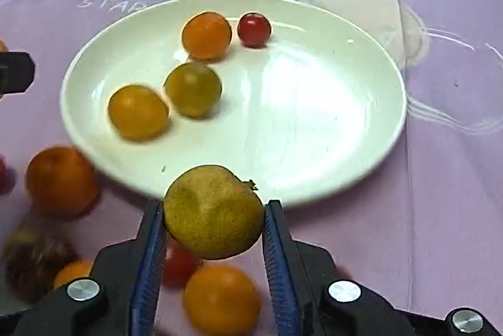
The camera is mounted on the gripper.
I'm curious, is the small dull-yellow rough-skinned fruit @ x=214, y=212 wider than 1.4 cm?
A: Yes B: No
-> A
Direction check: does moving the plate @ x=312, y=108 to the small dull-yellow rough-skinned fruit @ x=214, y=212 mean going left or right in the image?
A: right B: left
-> B
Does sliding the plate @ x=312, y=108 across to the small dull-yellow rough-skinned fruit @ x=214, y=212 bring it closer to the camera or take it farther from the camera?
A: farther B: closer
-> B
